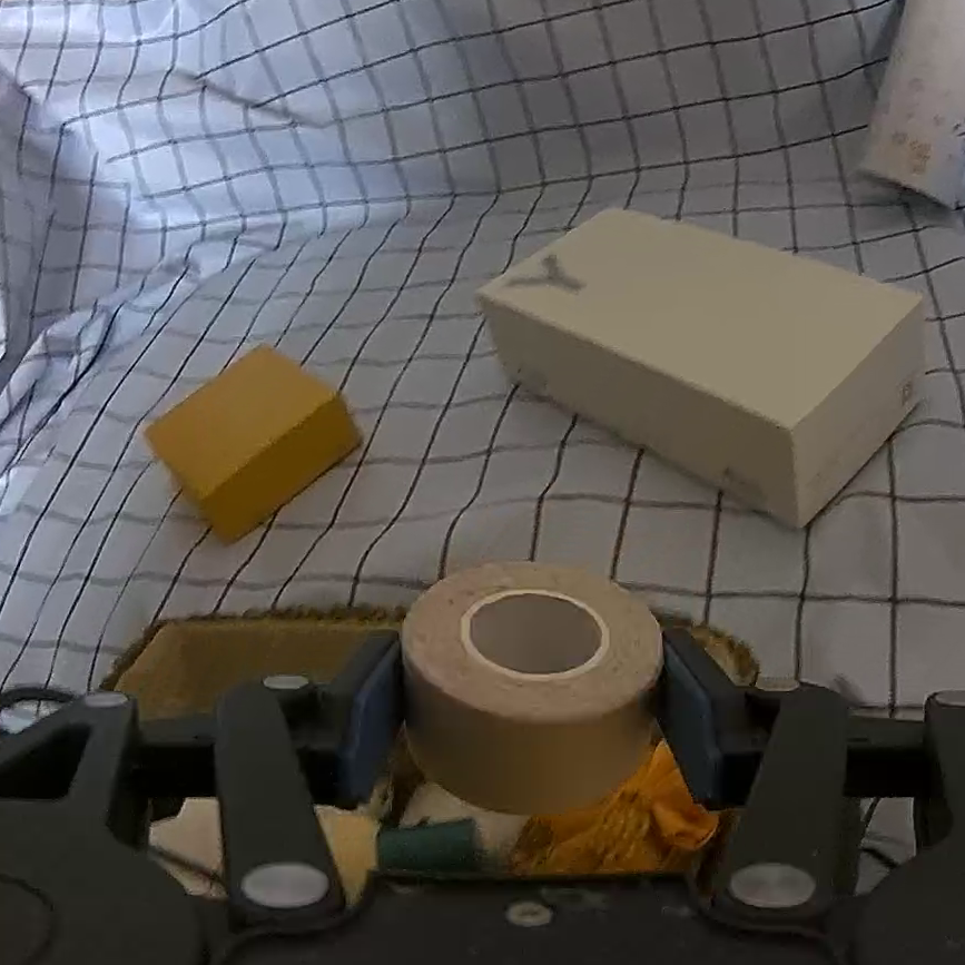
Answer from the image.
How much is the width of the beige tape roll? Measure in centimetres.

About 3.7 cm

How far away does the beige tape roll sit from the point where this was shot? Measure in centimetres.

About 11.9 cm

